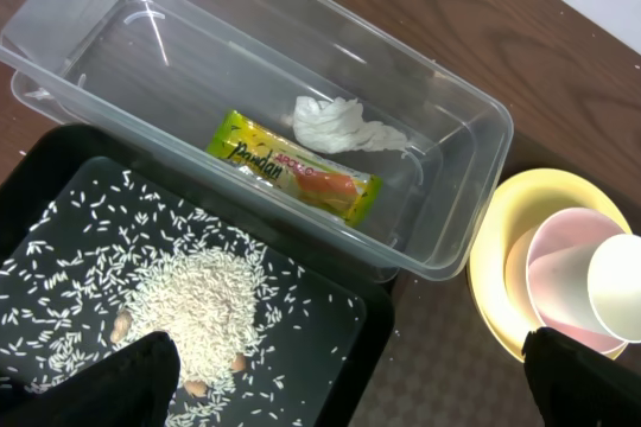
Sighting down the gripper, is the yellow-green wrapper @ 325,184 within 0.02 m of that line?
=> nope
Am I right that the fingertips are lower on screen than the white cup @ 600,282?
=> Yep.
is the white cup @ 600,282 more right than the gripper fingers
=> yep
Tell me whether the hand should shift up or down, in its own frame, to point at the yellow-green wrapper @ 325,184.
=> Shift down.
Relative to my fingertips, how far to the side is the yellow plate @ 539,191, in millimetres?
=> It comes to 182 mm to the right.
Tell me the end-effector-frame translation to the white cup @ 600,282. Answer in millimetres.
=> It's 180 mm to the right, 92 mm down and 153 mm forward in the gripper's frame.
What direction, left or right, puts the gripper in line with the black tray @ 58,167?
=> Left, that's it.
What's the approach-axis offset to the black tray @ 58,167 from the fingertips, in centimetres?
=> About 18.9 cm.
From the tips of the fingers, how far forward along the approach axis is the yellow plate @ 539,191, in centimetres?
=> The yellow plate @ 539,191 is 26.8 cm ahead.
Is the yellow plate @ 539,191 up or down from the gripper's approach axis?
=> Shift down.
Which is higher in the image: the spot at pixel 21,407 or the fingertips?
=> In the image, the fingertips appear higher than the spot at pixel 21,407.
